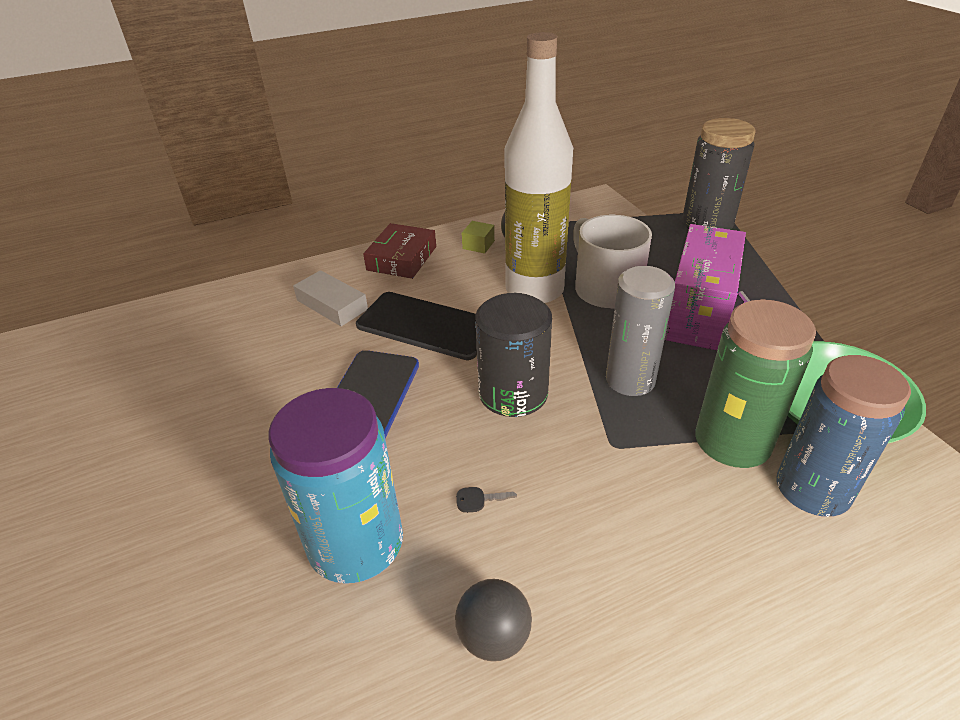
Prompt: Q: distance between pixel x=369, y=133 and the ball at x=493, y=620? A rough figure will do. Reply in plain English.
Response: Around 308 cm.

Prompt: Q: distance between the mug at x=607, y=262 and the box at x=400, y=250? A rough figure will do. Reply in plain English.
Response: Around 28 cm.

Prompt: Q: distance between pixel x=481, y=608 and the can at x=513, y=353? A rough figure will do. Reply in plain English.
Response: Around 24 cm.

